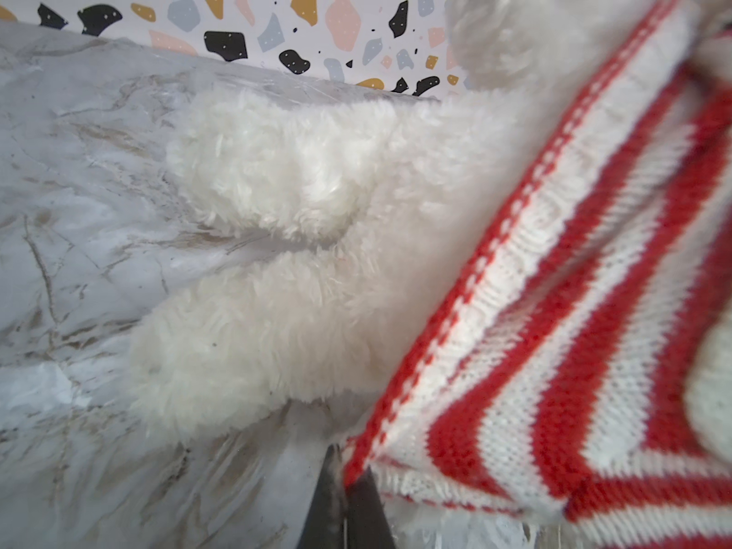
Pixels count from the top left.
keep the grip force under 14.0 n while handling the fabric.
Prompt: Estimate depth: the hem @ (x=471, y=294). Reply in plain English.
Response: The estimated depth of the hem @ (x=471, y=294) from the camera is 7.3cm.

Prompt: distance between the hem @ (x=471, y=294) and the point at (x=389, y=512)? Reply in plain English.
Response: As the crow flies, the hem @ (x=471, y=294) to the point at (x=389, y=512) is 15.2cm.

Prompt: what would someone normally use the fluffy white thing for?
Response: it's a plush toy, so it's for playing with or cuddling.

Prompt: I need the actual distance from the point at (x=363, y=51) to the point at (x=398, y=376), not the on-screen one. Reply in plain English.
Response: From the point at (x=363, y=51) to the point at (x=398, y=376) it is 57.3cm.

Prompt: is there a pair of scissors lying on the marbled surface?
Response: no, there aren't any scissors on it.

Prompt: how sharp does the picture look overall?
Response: a bit soft and hazy

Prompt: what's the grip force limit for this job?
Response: 14.0 n

